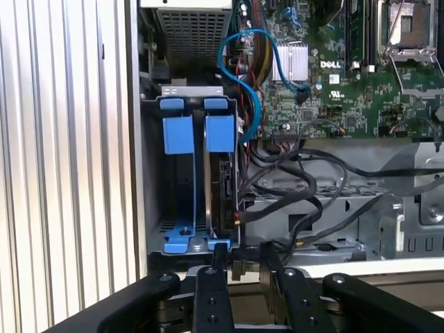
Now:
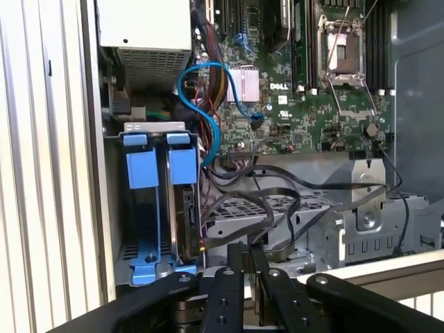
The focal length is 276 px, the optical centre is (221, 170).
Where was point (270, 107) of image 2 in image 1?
[319, 87]
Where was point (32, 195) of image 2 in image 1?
[82, 170]
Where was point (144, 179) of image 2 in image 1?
[180, 145]
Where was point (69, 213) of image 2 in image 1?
[114, 189]
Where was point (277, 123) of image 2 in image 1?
[327, 105]
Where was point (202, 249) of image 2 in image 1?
[237, 222]
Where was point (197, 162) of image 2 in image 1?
[235, 130]
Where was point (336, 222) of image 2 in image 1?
[393, 206]
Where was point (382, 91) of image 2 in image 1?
out of view
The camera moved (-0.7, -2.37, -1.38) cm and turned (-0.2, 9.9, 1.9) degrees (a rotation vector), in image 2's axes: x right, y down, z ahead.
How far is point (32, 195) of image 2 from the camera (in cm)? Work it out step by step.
Match in image 1: (82, 170)
Lens distortion: small
Without the rotation = (82, 170) rotated by (0.2, -9.9, -1.9) degrees = (16, 175)
Disparity in y = 175 − 195 = -20 px
Pixels from centre = 175 − 170 = 5 px
Depth = (focal length × move down − pixels from centre × move ahead) ÷ disparity = (276 × (-2.37) − 5 × (-1.38)) ÷ (-20) = (-654.12 − (-6.9)) ÷ (-20) = -647.22 ÷ (-20) = 32.4 cm
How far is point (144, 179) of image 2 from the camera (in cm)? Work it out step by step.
Match in image 1: (180, 145)
Lens distortion: small
Without the rotation = (180, 145) rotated by (0.2, -9.9, -1.9) degrees = (129, 145)
Disparity in y = 145 − 179 = -34 px
Pixels from centre = 145 − 170 = -25 px
Depth = (focal length × move down − pixels from centre × move ahead) ÷ disparity = (276 × (-2.37) − (-25) × (-1.38)) ÷ (-34) = (-654.12 − 34.5) ÷ (-34) = -688.62 ÷ (-34) = 20.3 cm
